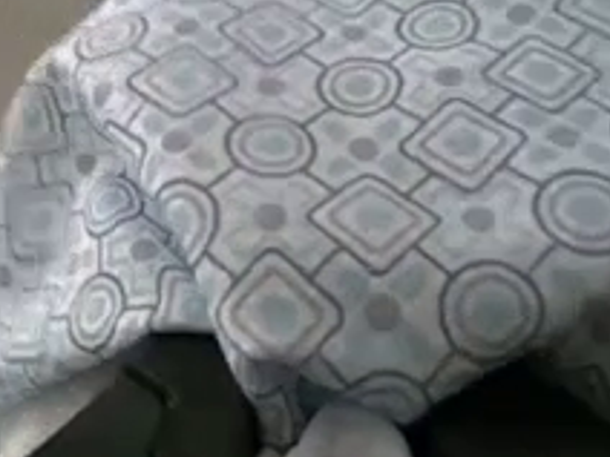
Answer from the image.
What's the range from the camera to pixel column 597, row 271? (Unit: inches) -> 3.3
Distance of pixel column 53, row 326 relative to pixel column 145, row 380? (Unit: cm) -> 2.3
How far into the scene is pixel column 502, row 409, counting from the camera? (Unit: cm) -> 7.2
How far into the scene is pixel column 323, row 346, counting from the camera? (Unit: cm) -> 7.7
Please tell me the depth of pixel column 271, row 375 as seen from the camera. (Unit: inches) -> 3.0
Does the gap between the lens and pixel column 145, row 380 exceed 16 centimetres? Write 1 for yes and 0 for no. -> 0
